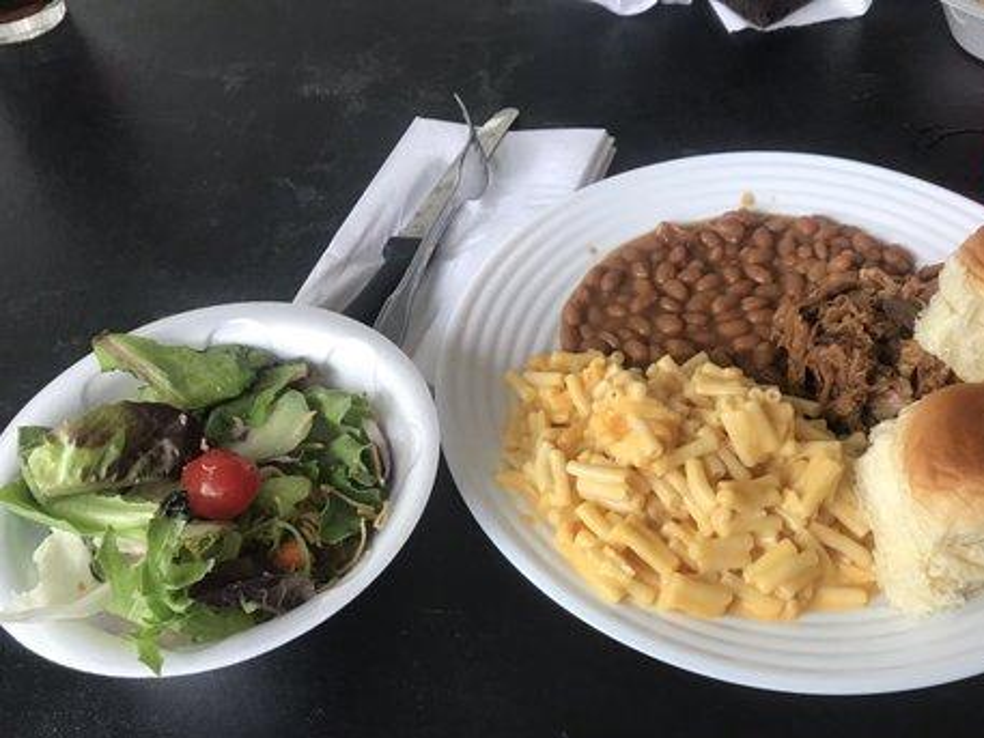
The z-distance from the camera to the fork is 669 millimetres.
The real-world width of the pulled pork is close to 72 millimetres.
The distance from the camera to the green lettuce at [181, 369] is 573 millimetres.
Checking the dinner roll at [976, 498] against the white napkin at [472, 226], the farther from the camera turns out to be the white napkin.
